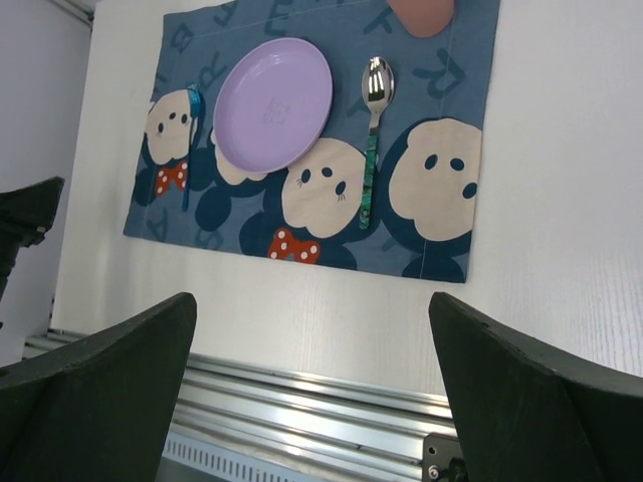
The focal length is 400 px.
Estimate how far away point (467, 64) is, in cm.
44.9
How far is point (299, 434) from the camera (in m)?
0.49
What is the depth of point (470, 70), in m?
0.45
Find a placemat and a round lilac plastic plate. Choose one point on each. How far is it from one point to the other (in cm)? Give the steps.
Placemat: pixel (295, 213), depth ≈ 53.3 cm
Round lilac plastic plate: pixel (275, 95), depth ≈ 57.4 cm
Difference across the image ≈ 17.8 cm
Depth difference = 57.4 − 53.3 = 4.1 cm
Straight-line distance = √(difference across the image² + depth difference²) = √(17.8² + 4.1²) = 18.3 cm
